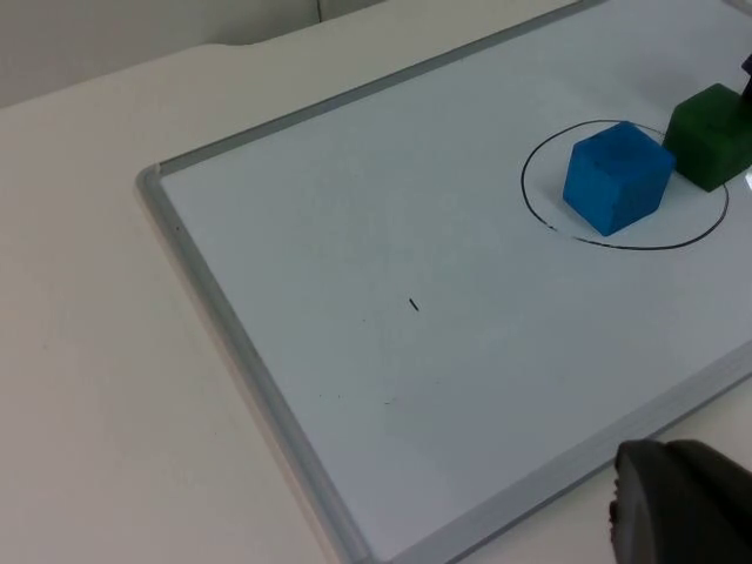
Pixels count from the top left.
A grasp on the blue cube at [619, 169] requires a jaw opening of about 75 mm.
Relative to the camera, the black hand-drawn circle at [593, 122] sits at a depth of 598 mm.
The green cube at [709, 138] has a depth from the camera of 507 mm.
